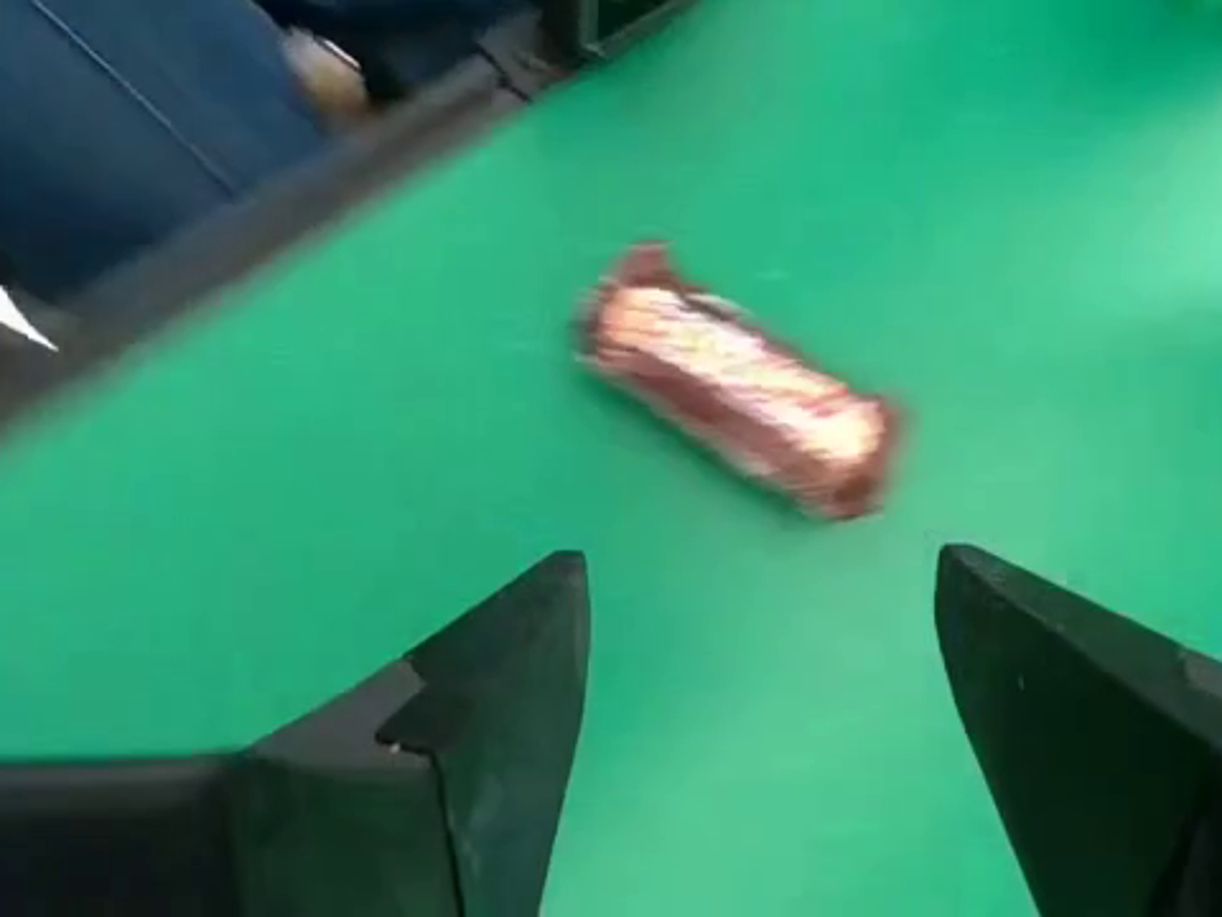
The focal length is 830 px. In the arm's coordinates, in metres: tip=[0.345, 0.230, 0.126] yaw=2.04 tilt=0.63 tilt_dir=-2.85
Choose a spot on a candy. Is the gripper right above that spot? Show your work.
Candy: at (739, 396)
Going straight down, the gripper lands at: (658, 639)
Offset right in the picture ≈ 0.020 m
Offset up in the picture ≈ 0.063 m
Picture right, in the arm's axes = (cos(yaw), sin(yaw)) = (cos(2.04), sin(2.04)) = (-0.452, 0.892)
Picture up, in the arm's axes = (-sin(yaw), cos(yaw)) = (-0.892, -0.452)
Move = offset right × picture right + offset up × picture up = 0.020 × (-0.452, 0.892) + 0.063 × (-0.892, -0.452) = (-0.065, -0.011) m
Goal = tip + move = (0.345, 0.230) + (-0.065, -0.011) = (0.280, 0.219) m
Distance to move = √((-0.065)² + (-0.011)²) = 0.066 m
Lined up (within 0.02 m)? 0.066 ≥ 0.02, so no
